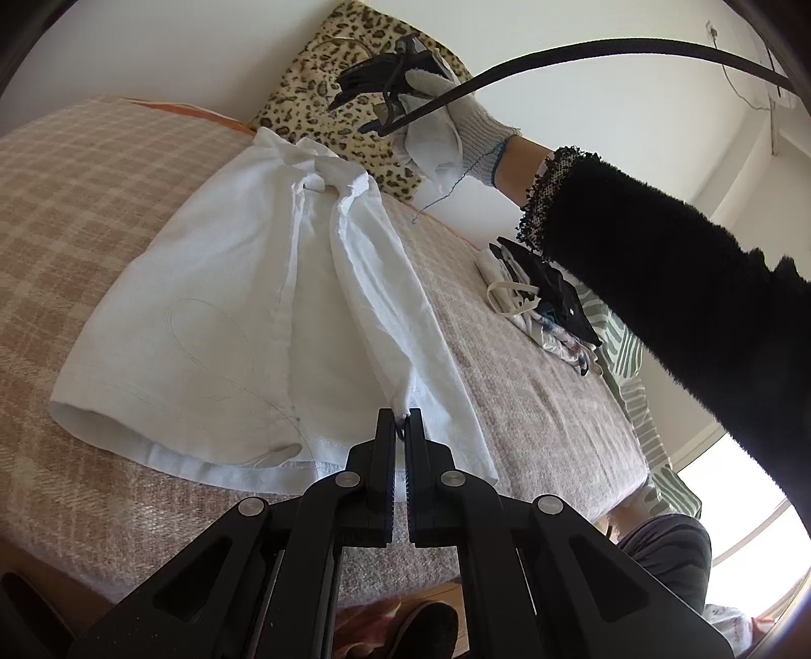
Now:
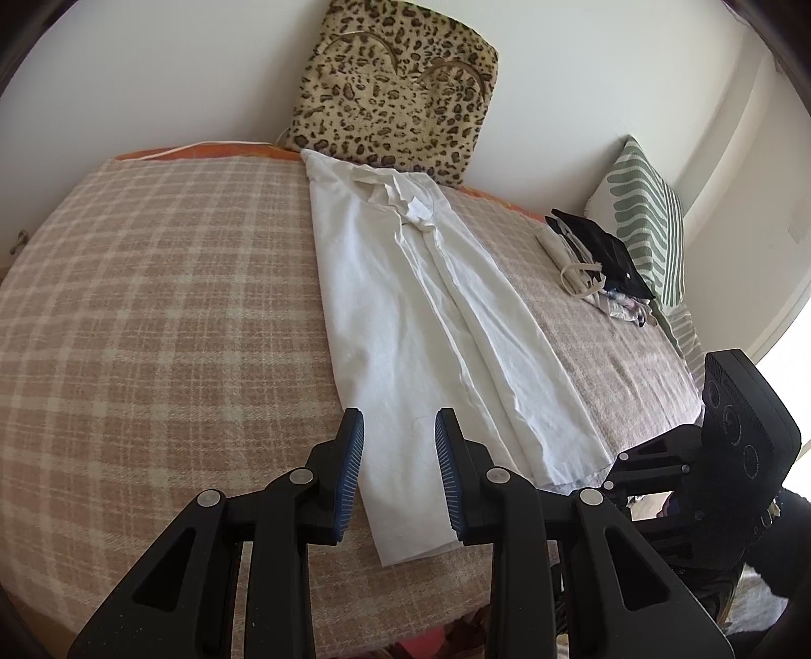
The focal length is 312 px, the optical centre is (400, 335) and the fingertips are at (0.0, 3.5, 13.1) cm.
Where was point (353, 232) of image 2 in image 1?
[256, 175]
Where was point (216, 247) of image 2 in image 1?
[118, 169]
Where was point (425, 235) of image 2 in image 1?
[331, 201]
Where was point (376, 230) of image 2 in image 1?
[278, 179]
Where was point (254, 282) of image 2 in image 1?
[123, 198]
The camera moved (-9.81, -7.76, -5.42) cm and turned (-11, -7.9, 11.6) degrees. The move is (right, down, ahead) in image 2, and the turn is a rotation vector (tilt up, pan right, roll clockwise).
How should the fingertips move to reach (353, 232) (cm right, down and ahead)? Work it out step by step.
In image 1: (256, 175)
Lens distortion: too large to triangulate
Depth by eye ≈ 30.7 cm
Right of the camera ≈ -4.8 cm
Down from the camera ≈ -10.6 cm
Offset = (right, down, depth) - fingertips = (-4.8, -10.6, 30.7) - (0.0, 3.5, 13.1) = (-4.8, -14.1, 17.6) cm
Would closing now pinch that exact spot? no
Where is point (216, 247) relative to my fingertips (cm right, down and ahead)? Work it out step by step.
In image 1: (118, 169)
Lens distortion: too large to triangulate
Depth by eye ≈ 24.1 cm
Right of the camera ≈ -16.8 cm
Down from the camera ≈ -8.1 cm
Offset = (right, down, depth) - fingertips = (-16.8, -8.1, 24.1) - (0.0, 3.5, 13.1) = (-16.8, -11.6, 11.0) cm
Would closing now pinch that exact spot? no
